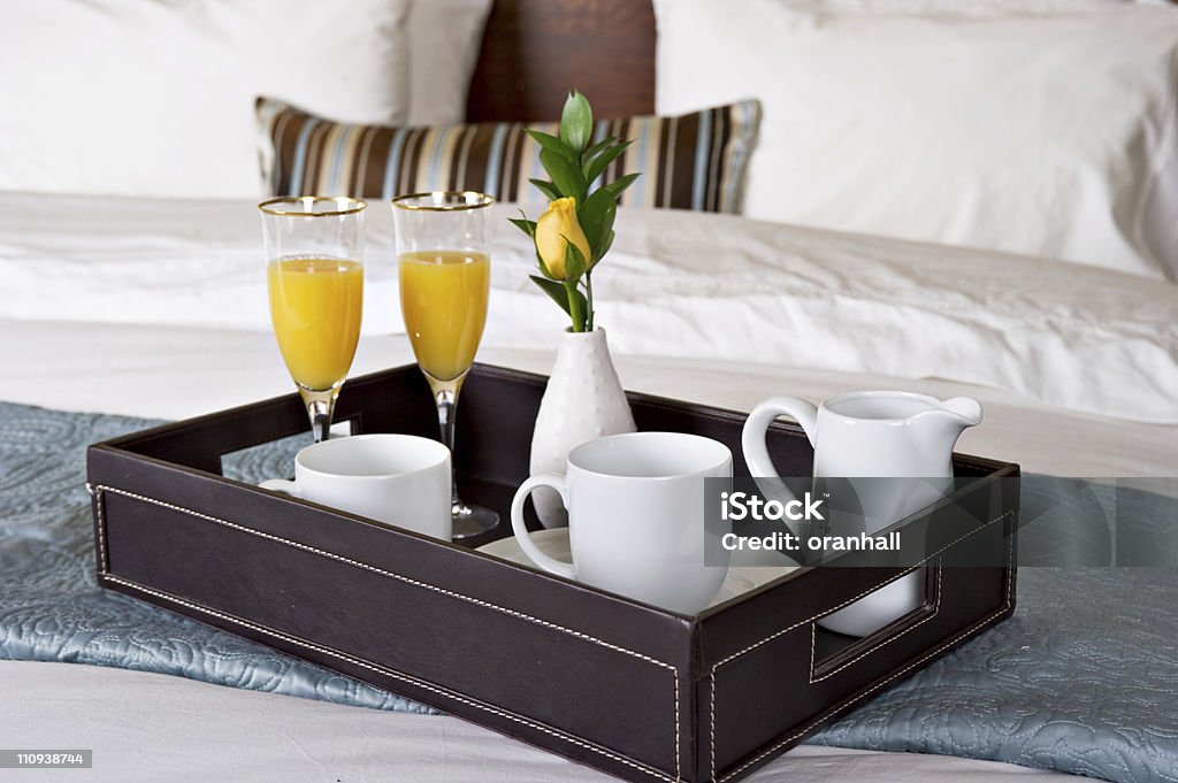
Q: The white creamer pitcher further away than the striped pillow near column 504, row 158?
A: no
Q: i need the depth for the champagne flute near column 446, row 305
A: 1.32 m
Q: How far are the striped pillow near column 504, row 158 and the white ceramic mug near column 639, row 517 from each other?
A: 1.10 m
Q: In this picture, how far from the camera is the spot at column 273, row 538?
A: 1.13 m
Q: Relative to the camera, is the white ceramic mug near column 639, row 517 farther off than the white ceramic vase?
A: no
